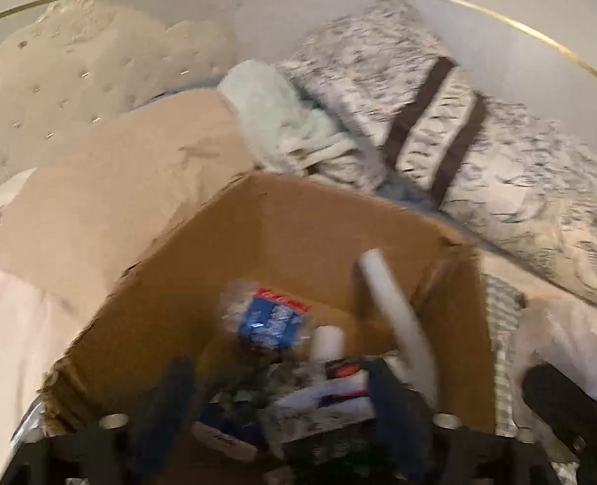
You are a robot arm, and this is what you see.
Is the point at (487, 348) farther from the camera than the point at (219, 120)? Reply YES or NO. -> NO.
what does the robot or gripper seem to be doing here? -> probably picking items from or placing them into a box
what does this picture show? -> it's a blurry view down into an open cardboard box of assorted items, with pillows and cushions behind it.
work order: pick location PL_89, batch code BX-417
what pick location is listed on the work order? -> PL_89
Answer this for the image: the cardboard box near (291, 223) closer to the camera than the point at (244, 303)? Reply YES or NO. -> NO.
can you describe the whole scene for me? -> an open cardboard box sits on what looks like a bed, with a mix of small items inside, including something with a blue and red label and a long white object. behind it are pillows, a patterned cushion with dark stripes, and a pale green cloth. dark gripper parts show along the bottom edge, and the picture is a bit blurry.
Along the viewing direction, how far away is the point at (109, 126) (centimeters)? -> About 43.9 cm.
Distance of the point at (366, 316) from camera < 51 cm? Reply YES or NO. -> YES.
